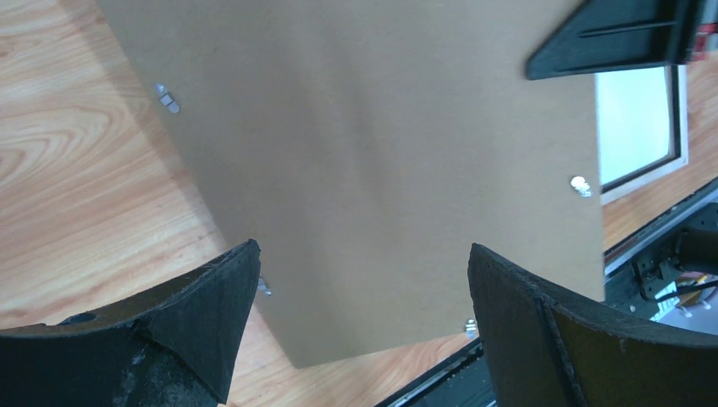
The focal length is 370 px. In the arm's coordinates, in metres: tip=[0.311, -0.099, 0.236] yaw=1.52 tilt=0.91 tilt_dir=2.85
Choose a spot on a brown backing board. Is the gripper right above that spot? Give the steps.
Brown backing board: pixel (378, 148)
Where the gripper would land: (304, 223)
Gap right in the picture: about 0.046 m
Gap up in the picture: about 0.057 m
Picture right, in the arm's axes = (cos(yaw), sin(yaw)) = (cos(1.52), sin(1.52)) = (0.051, 0.999)
Picture up, in the arm's axes = (-sin(yaw), cos(yaw)) = (-0.999, 0.051)
Move = gap right * picture right + gap up * picture up = 0.046 * (0.051, 0.999) + 0.057 * (-0.999, 0.051) = (-0.055, 0.049) m
New position = tip + move = (0.311, -0.099) + (-0.055, 0.049) = (0.256, -0.050) m
Distance to move = sqrt((-0.055)^2 + 0.049^2) = 0.074 m
Lined up (within 0.02 m)? 0.074 >= 0.02, so no
